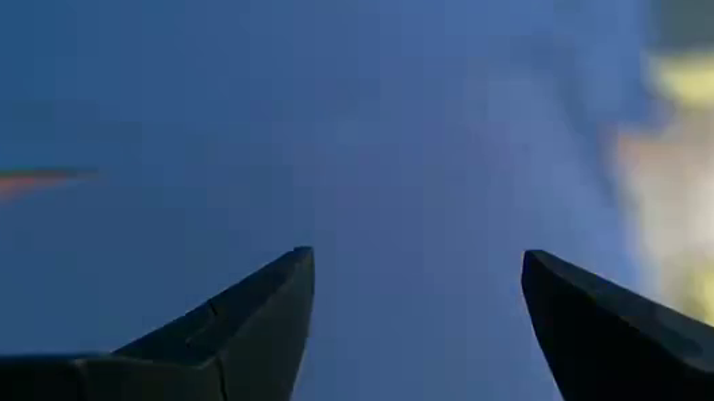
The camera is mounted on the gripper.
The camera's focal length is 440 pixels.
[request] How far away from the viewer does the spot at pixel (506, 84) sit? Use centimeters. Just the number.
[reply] 17
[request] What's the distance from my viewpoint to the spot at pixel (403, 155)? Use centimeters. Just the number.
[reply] 16
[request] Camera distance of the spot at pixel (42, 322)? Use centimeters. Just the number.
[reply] 14
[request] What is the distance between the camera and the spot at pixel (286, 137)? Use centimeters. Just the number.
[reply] 15
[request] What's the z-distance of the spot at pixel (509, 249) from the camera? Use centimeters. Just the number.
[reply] 17
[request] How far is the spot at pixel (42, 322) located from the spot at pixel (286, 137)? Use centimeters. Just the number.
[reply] 9
